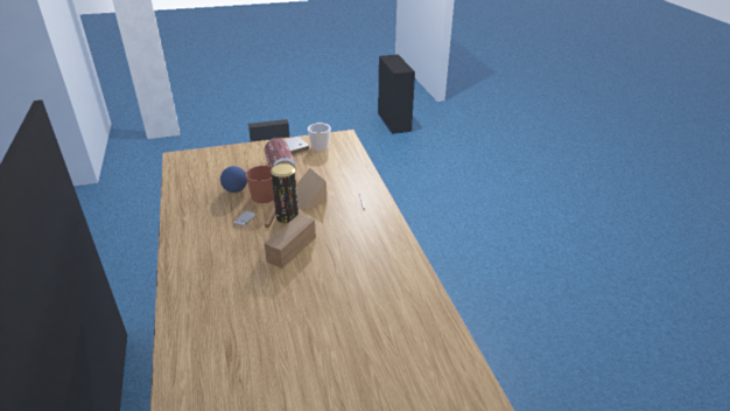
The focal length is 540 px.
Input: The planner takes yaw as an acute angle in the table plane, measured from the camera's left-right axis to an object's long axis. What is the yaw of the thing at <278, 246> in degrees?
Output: 60
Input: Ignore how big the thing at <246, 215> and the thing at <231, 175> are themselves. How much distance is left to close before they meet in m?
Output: 0.077
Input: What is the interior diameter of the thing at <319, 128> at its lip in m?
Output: 0.058
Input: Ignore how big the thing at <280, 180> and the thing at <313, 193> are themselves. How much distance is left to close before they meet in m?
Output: 0.016
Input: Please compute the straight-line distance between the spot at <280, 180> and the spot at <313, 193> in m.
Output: 0.137
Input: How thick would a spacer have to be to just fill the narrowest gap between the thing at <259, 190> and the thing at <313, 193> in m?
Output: 0.023
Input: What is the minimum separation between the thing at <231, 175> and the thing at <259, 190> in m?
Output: 0.012
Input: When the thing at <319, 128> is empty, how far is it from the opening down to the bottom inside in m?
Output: 0.057
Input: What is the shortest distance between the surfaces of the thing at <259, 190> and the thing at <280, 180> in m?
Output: 0.052
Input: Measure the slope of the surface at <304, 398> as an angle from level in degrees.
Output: 0
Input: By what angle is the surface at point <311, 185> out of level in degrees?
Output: 40
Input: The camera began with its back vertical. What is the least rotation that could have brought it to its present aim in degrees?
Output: 35
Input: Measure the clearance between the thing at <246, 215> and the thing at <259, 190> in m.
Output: 0.047
